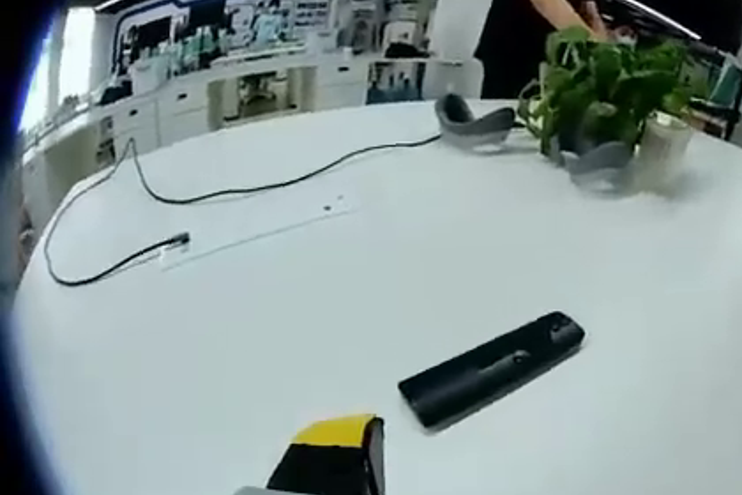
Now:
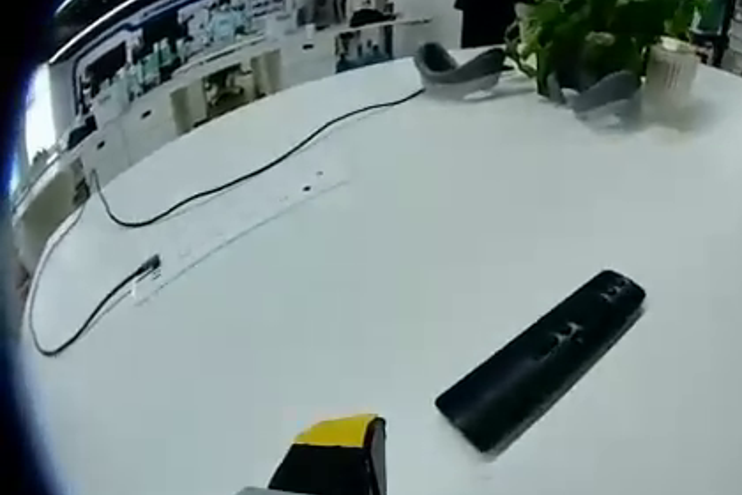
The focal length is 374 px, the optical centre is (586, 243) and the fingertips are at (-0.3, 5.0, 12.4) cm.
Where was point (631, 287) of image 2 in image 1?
[574, 327]
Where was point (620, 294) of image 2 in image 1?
[563, 332]
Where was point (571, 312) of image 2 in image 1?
[519, 339]
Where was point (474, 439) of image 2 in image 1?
[423, 417]
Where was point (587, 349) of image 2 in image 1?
[525, 369]
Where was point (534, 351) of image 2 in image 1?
[481, 362]
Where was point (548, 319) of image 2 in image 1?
[500, 340]
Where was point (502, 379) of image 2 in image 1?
[453, 377]
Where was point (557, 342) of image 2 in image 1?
[501, 359]
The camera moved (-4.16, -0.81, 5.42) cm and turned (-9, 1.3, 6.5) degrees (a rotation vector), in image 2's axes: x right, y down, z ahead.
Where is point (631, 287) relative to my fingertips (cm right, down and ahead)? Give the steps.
Match in image 1: (574, 327)
Lens distortion: small
Without the rotation = (574, 327) rotated by (9, -1.3, -6.5) degrees = (572, 268)
Parallax in x = 572 - 631 = -59 px
Pixels from centre = 572 - 586 = -14 px
Depth = (focal length * move right - pixels from centre * move ahead) / parallax = (374 * (-4.16) - (-14) * 5.42) / (-59) = (-1555.84 - (-75.88)) / (-59) = -1479.96 / (-59) = 25.1 cm
Right of the camera = (x - centre x) * depth / focal length = (631 - 586) * 25.1 / 374 = 3.0 cm
Down from the camera = (y - centre y) * depth / focal length = (287 - 243) * 25.1 / 374 = 3.0 cm
Offset = (right, down, depth) - fingertips = (3.0, 3.0, 25.1) - (-0.3, 5.0, 12.4) = (3.3, -2.0, 12.7) cm
Between the fingers? no
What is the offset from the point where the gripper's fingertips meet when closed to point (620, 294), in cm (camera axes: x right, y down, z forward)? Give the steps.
Match in image 1: (563, 332)
Lens distortion: small
Without the rotation = (563, 332) rotated by (9, -1.3, -6.5) degrees = (562, 274)
Parallax in x = 562 - 620 = -58 px
Pixels from centre = 562 - 586 = -24 px
Depth = (focal length * move right - pixels from centre * move ahead) / parallax = (374 * (-4.16) - (-24) * 5.42) / (-58) = (-1555.84 - (-130.08)) / (-58) = -1425.76 / (-58) = 24.6 cm
Right of the camera = (x - centre x) * depth / focal length = (620 - 586) * 24.6 / 374 = 2.2 cm
Down from the camera = (y - centre y) * depth / focal length = (294 - 243) * 24.6 / 374 = 3.4 cm
Offset = (right, down, depth) - fingertips = (2.2, 3.4, 24.6) - (-0.3, 5.0, 12.4) = (2.5, -1.6, 12.2) cm
Between the fingers? no
